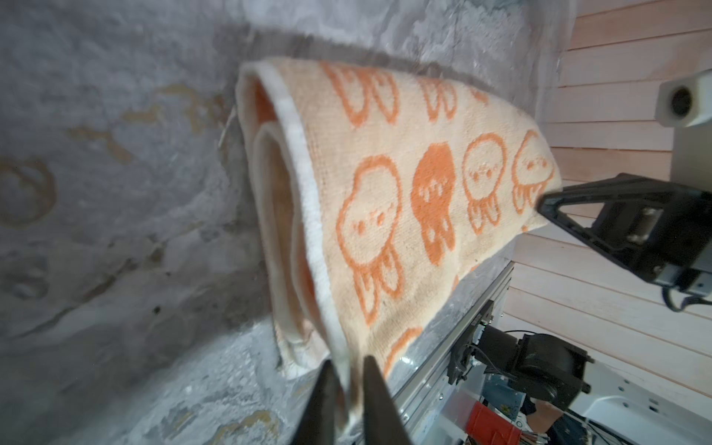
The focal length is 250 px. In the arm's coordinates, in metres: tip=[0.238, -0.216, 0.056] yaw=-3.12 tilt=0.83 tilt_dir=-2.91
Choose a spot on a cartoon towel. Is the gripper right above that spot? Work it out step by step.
Cartoon towel: at (401, 169)
Going straight down, the gripper lands at: (295, 332)
Error right in the image ≈ 0.051 m
Error up in the image ≈ 0.066 m
Image right, in the arm's axes = (cos(yaw), sin(yaw)) = (cos(-3.12), sin(-3.12)) = (-1.000, -0.022)
Image up, in the arm's axes = (-sin(yaw), cos(yaw)) = (0.022, -1.000)
Move = error right × image right + error up × image up = 0.051 × (-1.000, -0.022) + 0.066 × (0.022, -1.000) = (-0.050, -0.067) m
New position = tip + move = (0.238, -0.216) + (-0.050, -0.067) = (0.188, -0.283) m
Distance to move = √((-0.050)² + (-0.067)²) = 0.084 m
Lined up (within 0.02 m)? 0.084 ≥ 0.02, so no
